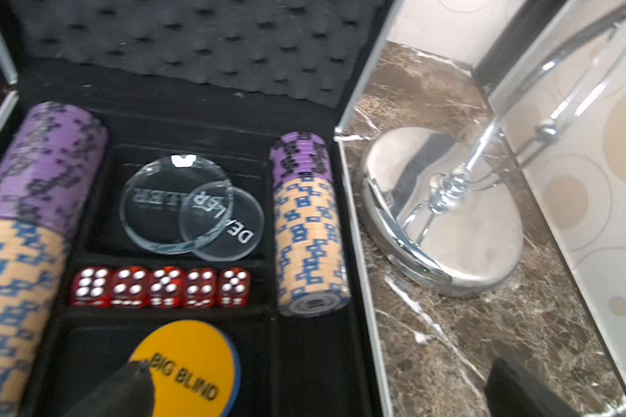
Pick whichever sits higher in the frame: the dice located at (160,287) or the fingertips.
the dice located at (160,287)
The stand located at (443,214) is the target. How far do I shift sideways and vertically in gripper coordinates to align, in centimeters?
right 9.5 centimeters and down 5.5 centimeters
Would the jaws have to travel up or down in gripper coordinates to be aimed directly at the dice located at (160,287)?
down
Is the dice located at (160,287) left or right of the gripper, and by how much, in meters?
left 0.081 meters
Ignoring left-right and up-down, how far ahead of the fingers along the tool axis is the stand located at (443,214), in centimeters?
16.7 centimeters
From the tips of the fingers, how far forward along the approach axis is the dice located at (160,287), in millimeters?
72 millimeters
